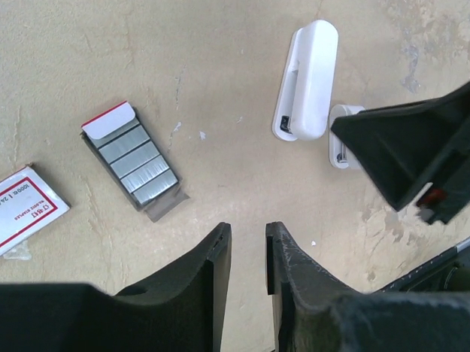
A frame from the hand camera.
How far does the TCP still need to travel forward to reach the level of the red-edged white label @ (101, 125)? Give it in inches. Roughly 3.5 inches.
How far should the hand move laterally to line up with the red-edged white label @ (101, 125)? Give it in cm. Around 10.5 centimetres left.
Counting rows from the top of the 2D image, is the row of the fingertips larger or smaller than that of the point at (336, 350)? The row number is smaller for the fingertips.
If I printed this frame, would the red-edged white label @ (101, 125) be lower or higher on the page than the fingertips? In the frame, the red-edged white label @ (101, 125) appears higher than the fingertips.
